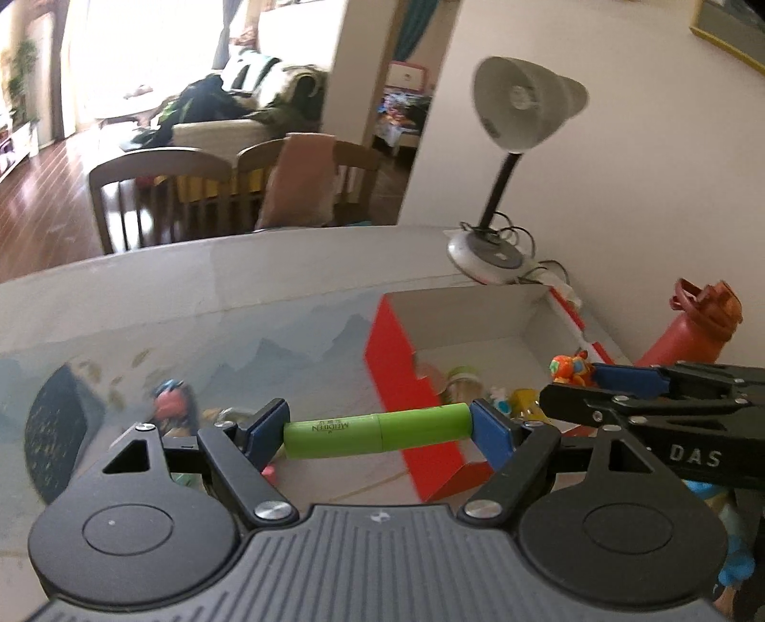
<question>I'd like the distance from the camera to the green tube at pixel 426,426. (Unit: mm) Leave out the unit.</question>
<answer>133</answer>
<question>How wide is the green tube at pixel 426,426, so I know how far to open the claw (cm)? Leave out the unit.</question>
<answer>1.5</answer>
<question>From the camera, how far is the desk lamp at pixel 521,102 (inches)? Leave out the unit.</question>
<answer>15.4</answer>
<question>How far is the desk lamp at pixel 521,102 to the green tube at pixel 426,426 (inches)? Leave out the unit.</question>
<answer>17.9</answer>
